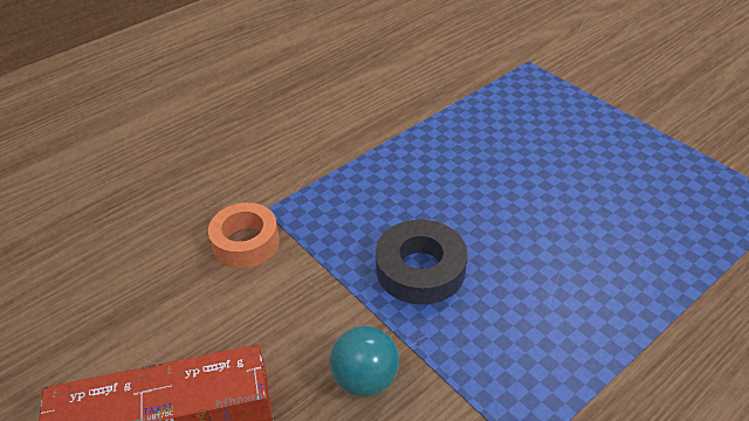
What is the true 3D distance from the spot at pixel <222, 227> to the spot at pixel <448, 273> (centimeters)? 18
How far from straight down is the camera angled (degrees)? 45
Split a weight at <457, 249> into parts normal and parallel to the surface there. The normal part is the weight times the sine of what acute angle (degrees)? 90
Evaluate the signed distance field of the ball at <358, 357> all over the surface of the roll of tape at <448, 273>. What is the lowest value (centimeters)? 5
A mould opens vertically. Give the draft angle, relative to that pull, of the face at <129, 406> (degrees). 90
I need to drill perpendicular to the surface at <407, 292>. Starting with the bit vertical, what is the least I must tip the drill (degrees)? 90
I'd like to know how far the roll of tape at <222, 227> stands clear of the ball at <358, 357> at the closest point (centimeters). 11
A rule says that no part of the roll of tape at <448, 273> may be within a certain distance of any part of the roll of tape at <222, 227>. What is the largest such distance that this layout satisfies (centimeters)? 8
